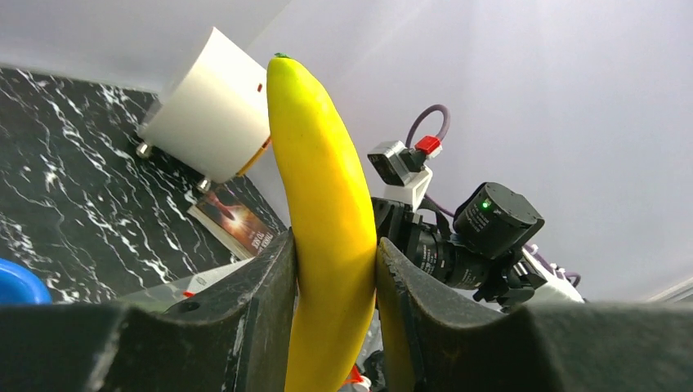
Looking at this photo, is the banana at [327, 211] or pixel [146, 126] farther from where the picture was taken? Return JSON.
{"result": "pixel [146, 126]"}
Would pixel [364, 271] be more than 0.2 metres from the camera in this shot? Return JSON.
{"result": false}
